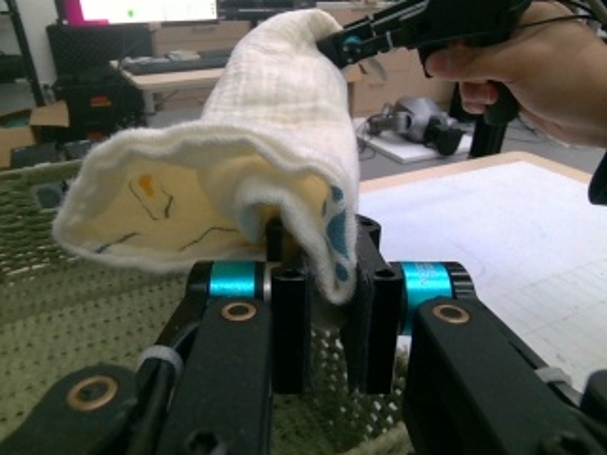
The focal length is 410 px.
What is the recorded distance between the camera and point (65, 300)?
39.0 cm

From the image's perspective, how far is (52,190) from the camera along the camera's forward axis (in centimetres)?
40.3

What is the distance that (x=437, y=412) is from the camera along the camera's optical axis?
69 mm

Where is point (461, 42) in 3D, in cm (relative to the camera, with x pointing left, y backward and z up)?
(-10.4, -27.8, 12.2)

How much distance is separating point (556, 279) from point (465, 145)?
2357 millimetres

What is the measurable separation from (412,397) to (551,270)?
1.545ft

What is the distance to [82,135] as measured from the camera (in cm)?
256.8

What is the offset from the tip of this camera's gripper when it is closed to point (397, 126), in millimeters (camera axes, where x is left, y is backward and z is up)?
(-603, -2609, 669)

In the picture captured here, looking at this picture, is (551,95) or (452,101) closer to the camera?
(551,95)

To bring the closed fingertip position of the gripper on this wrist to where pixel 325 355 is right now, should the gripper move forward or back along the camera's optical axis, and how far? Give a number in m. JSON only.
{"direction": "forward", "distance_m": 0.156}

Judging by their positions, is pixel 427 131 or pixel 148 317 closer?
pixel 148 317

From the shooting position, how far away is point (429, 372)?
68 mm

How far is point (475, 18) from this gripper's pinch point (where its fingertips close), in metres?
0.225

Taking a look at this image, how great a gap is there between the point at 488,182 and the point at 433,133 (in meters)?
2.091

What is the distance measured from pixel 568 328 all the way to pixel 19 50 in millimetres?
3127

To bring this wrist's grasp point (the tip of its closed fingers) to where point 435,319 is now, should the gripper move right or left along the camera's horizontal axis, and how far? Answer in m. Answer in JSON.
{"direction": "right", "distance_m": 0.019}

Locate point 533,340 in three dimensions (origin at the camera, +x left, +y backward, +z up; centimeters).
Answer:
(-20.5, -37.7, -10.1)

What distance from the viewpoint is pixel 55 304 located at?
385 mm

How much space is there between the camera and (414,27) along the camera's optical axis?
0.266 metres

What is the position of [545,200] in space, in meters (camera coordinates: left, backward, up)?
(-0.357, -0.630, 0.041)

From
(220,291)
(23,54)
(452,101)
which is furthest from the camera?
(452,101)

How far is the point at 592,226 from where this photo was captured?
561mm

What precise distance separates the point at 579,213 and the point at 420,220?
0.232m

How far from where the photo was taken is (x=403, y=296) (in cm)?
8.2

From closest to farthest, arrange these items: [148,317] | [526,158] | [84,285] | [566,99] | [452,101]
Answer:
[566,99]
[148,317]
[84,285]
[526,158]
[452,101]

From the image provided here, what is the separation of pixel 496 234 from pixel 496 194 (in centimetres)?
13.0

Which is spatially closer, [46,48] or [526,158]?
[526,158]
